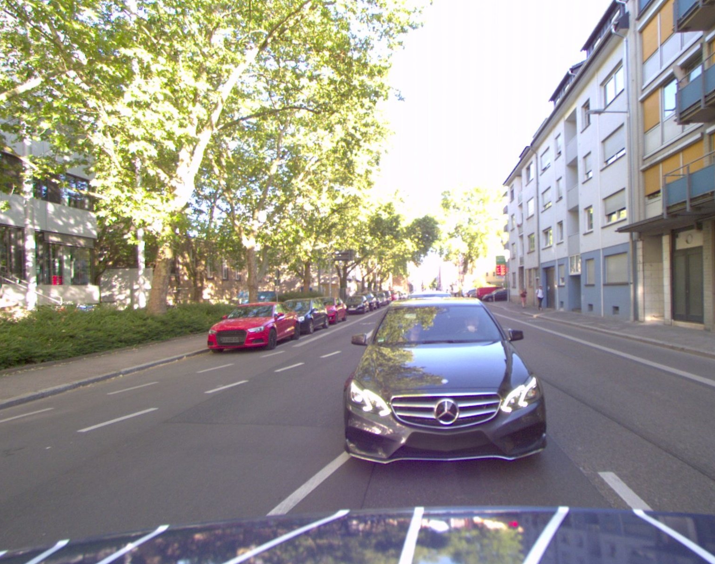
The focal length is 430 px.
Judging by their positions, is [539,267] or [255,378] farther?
[539,267]

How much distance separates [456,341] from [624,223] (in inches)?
613

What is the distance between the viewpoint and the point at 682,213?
10806 mm

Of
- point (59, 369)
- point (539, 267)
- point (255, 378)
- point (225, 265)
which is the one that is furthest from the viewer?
point (225, 265)

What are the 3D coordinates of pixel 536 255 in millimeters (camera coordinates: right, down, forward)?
(14371, -2115, 32060)

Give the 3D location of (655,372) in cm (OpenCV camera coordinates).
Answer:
(590, 179, 754)

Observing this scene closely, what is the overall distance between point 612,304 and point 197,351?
56.7 feet

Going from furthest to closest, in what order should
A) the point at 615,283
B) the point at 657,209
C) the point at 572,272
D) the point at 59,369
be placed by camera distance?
the point at 572,272 > the point at 615,283 > the point at 657,209 > the point at 59,369

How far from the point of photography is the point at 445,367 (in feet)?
13.1

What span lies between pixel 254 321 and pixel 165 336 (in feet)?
12.9

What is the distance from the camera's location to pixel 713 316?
1134 centimetres

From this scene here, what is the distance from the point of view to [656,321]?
590 inches

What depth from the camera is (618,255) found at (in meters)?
17.7

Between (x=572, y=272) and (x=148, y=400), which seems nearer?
(x=148, y=400)

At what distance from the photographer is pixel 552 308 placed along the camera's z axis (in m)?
28.4

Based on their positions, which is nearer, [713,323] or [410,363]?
[410,363]

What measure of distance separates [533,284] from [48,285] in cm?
3262

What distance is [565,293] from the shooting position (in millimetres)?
25052

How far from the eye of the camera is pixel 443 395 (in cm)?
337

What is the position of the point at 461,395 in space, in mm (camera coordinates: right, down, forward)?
(897, 952, 3454)

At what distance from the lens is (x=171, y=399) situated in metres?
7.89

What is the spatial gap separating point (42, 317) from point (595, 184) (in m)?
22.6

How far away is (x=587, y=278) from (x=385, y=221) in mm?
15858
